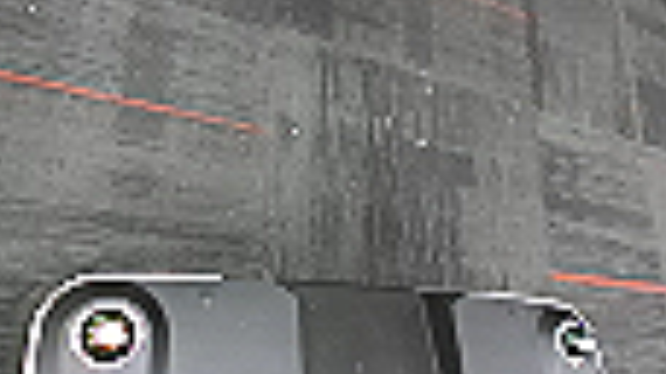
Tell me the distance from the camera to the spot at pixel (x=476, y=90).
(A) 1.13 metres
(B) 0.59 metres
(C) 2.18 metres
(A)
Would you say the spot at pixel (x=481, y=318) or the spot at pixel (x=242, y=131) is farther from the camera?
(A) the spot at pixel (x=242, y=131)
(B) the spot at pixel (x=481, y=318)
(A)
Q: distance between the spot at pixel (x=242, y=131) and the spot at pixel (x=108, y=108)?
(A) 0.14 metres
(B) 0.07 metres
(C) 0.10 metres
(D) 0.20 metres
(D)
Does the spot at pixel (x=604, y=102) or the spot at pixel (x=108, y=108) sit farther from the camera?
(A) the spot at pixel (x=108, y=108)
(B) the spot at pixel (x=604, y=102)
(B)
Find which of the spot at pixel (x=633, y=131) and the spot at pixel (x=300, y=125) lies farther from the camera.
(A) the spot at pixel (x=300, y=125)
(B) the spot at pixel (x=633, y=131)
(B)
